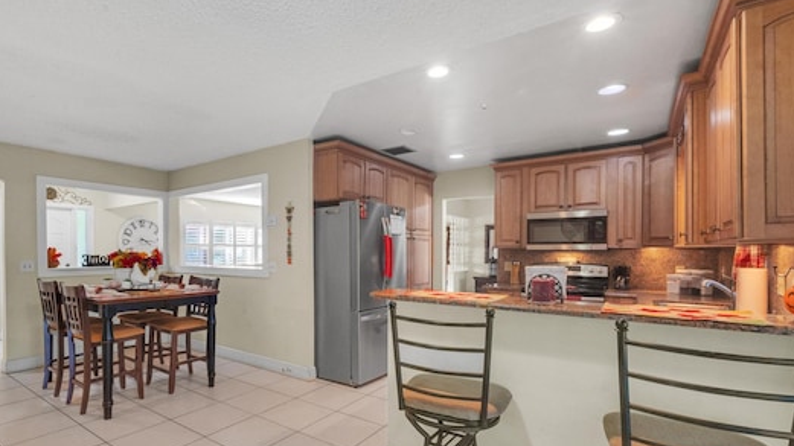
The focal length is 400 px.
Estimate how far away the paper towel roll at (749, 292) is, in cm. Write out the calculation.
Edges: (760, 267), (760, 317)
Actual size ≈ 25.6 cm
Apparent size = 317 - 267 = 50 px
Distance from the camera = focal length * actual size / apparent size = 400 * 25.6 / 50 = 204.8 cm
